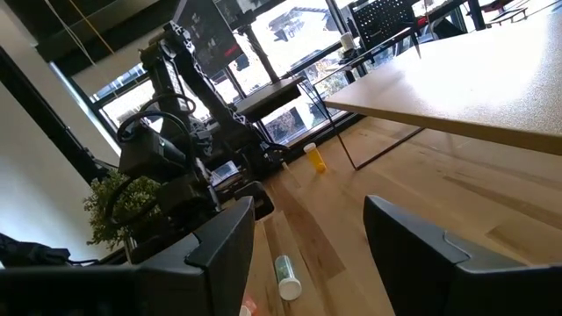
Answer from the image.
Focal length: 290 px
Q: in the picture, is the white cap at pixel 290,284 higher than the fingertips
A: no
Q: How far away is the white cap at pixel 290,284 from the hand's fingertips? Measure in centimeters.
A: about 25.8 centimeters
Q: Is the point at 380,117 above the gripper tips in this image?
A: yes
